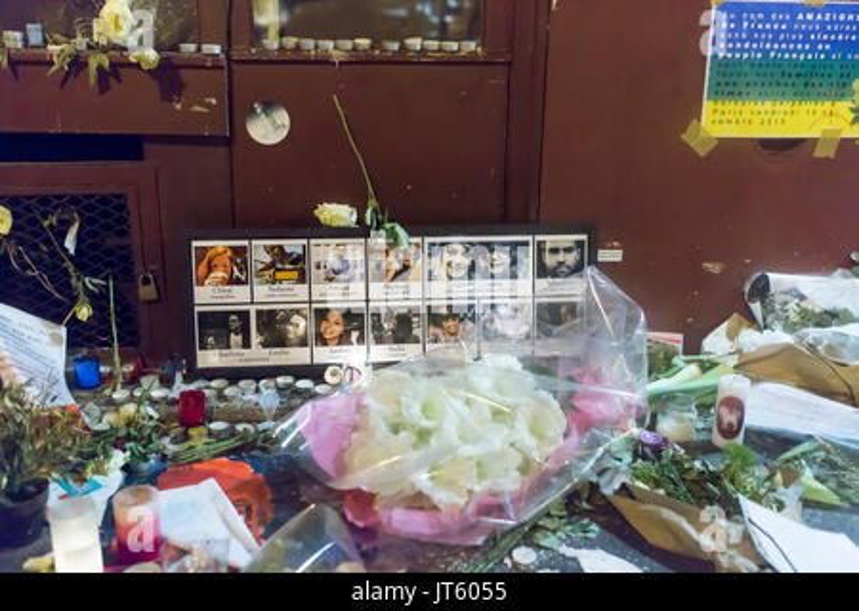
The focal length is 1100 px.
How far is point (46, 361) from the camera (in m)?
1.794
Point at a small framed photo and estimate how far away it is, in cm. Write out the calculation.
Location: (220, 272)
Edge pixels: (214, 243), (228, 302)
Size in the image = √((228 − 214)² + (302 − 243)²) = 61 px
Real size ≈ 10.3 cm
Distance from the camera = focal length × real size ÷ size in the image = 1100 × 10.3 ÷ 61 = 185.7 cm
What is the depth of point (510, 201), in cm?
197.7
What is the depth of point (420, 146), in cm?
193.7
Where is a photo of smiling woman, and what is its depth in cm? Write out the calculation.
Location: (338, 333)
Edge pixels: (321, 361), (357, 304)
Size in the image = √((357 − 321)² + (361 − 304)²) = 67 px
Real size ≈ 11.7 cm
Distance from the camera = focal length × real size ÷ size in the image = 1100 × 11.7 ÷ 67 = 192.1 cm
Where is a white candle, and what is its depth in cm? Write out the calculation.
Location: (75, 535)
Edge pixels: (69, 499), (81, 571)
Size in the image = √((81 − 69)² + (571 − 499)²) = 73 px
Real size ≈ 9.2 cm
Distance from the camera = focal length × real size ÷ size in the image = 1100 × 9.2 ÷ 73 = 138.6 cm
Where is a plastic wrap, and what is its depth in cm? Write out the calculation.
Location: (480, 426)
Edge pixels: (327, 484), (644, 365)
Size in the image = √((644 − 327)² + (484 − 365)²) = 339 px
Real size ≈ 47.1 cm
Distance from the camera = focal length × real size ÷ size in the image = 1100 × 47.1 ÷ 339 = 152.8 cm
